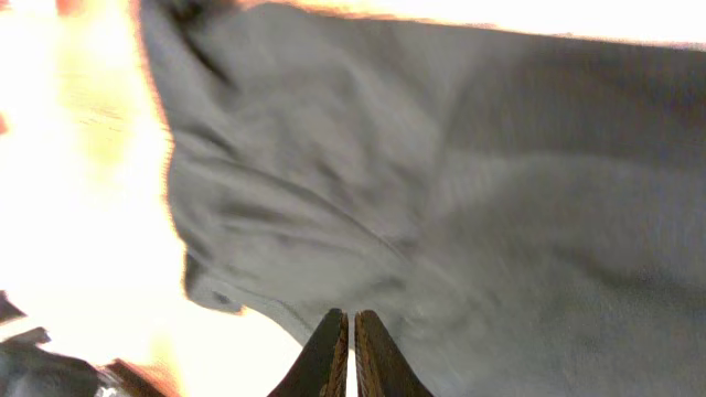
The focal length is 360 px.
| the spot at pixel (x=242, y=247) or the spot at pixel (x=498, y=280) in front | The spot at pixel (x=498, y=280). |
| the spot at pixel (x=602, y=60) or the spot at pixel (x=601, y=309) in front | The spot at pixel (x=602, y=60). |
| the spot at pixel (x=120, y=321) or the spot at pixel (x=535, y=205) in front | The spot at pixel (x=535, y=205). |
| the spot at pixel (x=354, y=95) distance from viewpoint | 20.2cm. |
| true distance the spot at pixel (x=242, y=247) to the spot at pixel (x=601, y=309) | 22.5cm. |
